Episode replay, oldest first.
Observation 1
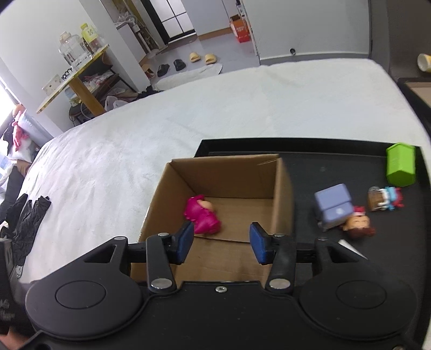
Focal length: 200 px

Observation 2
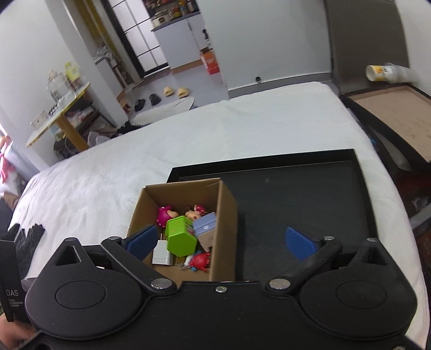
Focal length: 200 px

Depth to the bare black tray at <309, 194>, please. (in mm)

324 mm

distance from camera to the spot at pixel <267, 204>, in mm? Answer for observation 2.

339 mm

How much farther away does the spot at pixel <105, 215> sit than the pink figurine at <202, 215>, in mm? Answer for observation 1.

114 mm

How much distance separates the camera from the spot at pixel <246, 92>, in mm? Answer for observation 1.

437 mm

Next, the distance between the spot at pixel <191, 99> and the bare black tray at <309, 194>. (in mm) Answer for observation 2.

1522 mm

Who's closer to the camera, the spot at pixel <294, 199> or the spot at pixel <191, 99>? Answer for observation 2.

the spot at pixel <294, 199>

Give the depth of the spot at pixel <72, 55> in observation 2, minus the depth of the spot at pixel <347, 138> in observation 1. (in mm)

752 mm

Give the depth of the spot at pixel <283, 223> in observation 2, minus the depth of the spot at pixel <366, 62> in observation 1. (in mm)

-55 mm

